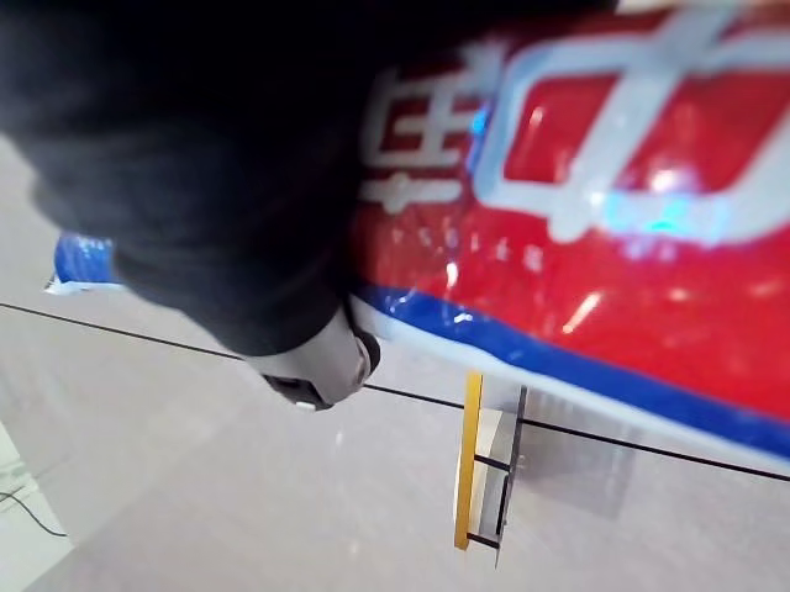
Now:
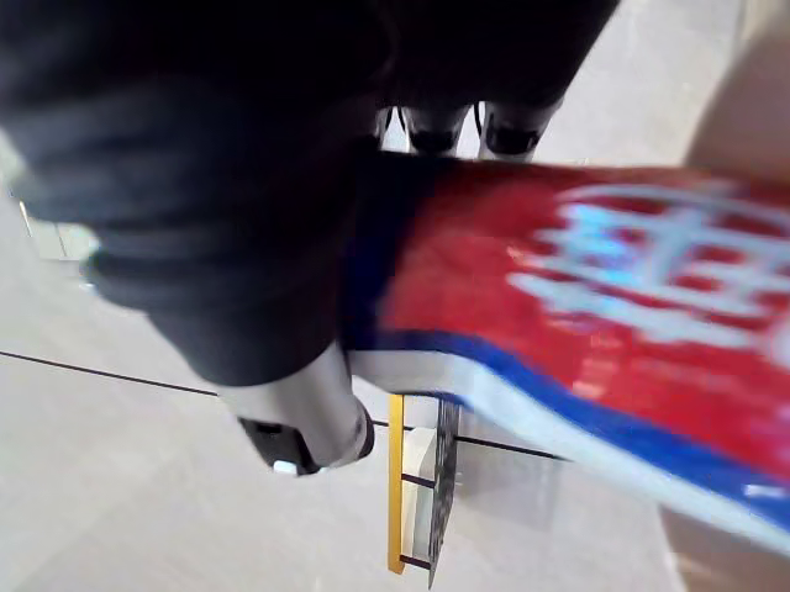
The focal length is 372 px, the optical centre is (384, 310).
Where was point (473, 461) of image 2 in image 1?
[537, 445]
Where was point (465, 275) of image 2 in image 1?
moved
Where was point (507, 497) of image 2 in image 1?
[573, 483]
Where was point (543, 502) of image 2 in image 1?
[612, 490]
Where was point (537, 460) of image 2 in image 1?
[608, 448]
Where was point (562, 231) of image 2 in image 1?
moved
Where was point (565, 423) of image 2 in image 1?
moved
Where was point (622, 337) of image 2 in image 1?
moved
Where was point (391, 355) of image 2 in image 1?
moved
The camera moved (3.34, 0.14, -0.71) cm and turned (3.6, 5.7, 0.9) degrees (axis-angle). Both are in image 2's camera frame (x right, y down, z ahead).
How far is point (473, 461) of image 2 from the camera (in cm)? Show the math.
Same point in image 1: (537, 445)
Lens distortion: small
Without the rotation = (537, 445) rotated by (-3.6, -5.7, -0.9) degrees = (501, 465)
Disparity in x = 501 - 473 = 28 px
Pixels from centre = 501 - 384 = 117 px
Depth = (focal length × move right - pixels from centre × move ahead) / disparity = (372 × 3.34 - 117 × (-0.71)) / 28 = (1242.48 - (-83.07)) / 28 = 1325.55 / 28 = 47.3 cm
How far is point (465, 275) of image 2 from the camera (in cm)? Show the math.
Same point in image 1: it moved, so can't triangulate
Depth by eye ≈ 7.5 cm
